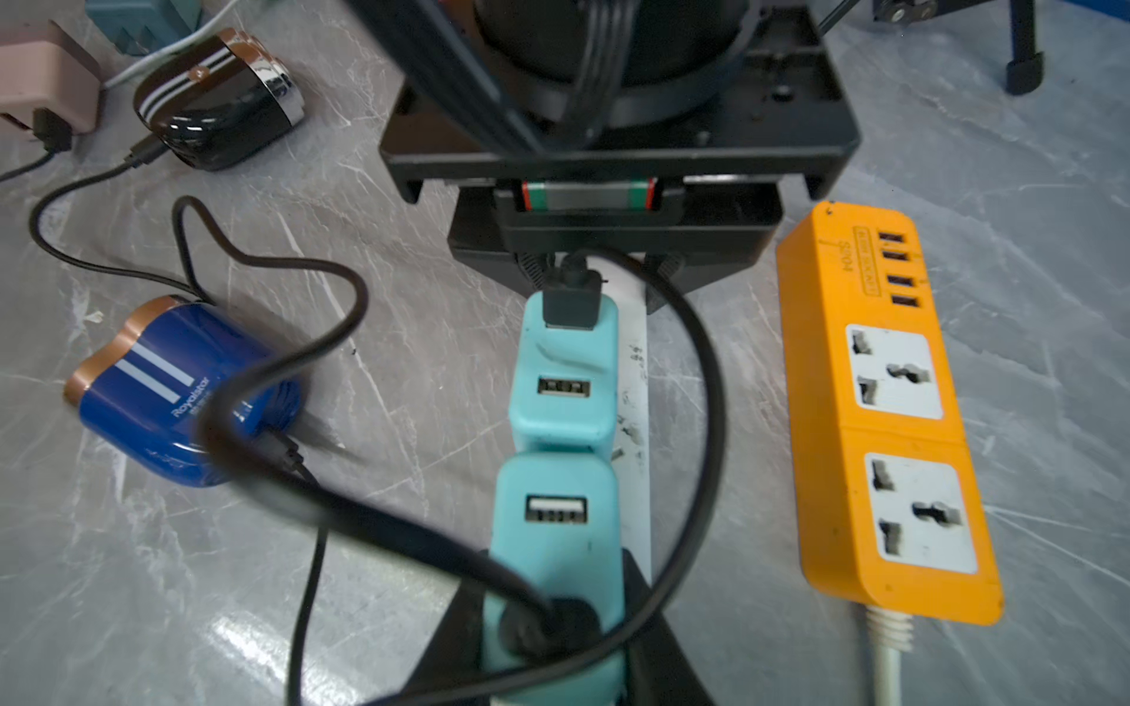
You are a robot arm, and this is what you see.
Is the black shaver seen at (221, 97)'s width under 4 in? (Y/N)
Y
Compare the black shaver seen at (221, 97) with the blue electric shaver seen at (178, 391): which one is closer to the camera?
Pretty sure it's the blue electric shaver.
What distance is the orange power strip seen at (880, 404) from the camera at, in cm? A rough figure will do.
15 cm.
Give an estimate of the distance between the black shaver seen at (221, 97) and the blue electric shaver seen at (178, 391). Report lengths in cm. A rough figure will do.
I'd say 14 cm.
